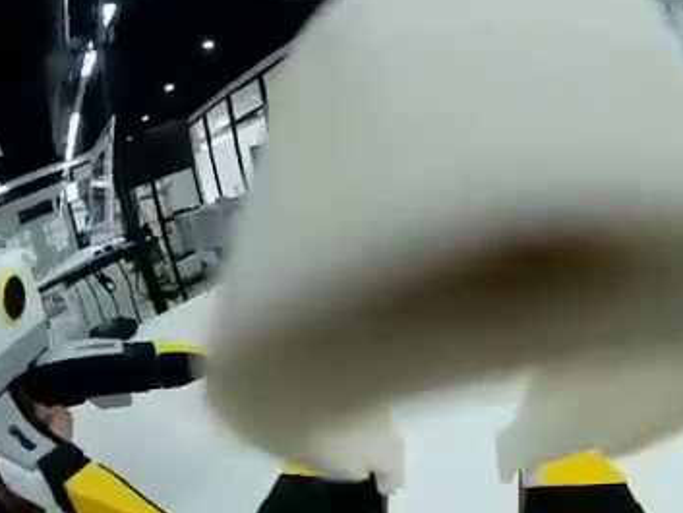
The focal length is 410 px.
From the camera's viewpoint, the closer of the spot at pixel (653, 481) and the spot at pixel (252, 103) is the spot at pixel (653, 481).
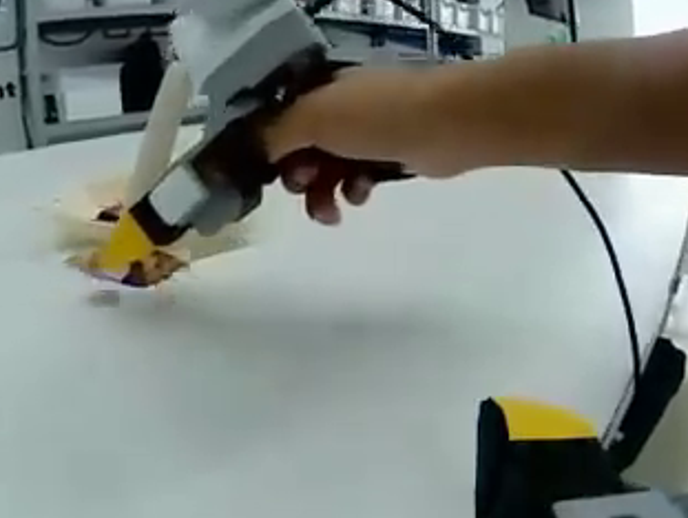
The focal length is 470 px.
From the camera's viewpoint, the closer of the spot at pixel (560, 204) and the spot at pixel (184, 344) is the spot at pixel (184, 344).
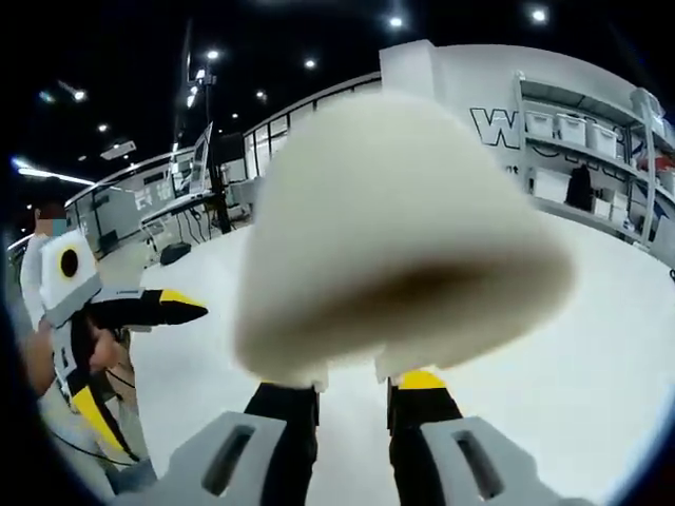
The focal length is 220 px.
From the camera's viewpoint, the closer of the spot at pixel (263, 111) and the spot at pixel (181, 389) is the spot at pixel (181, 389).
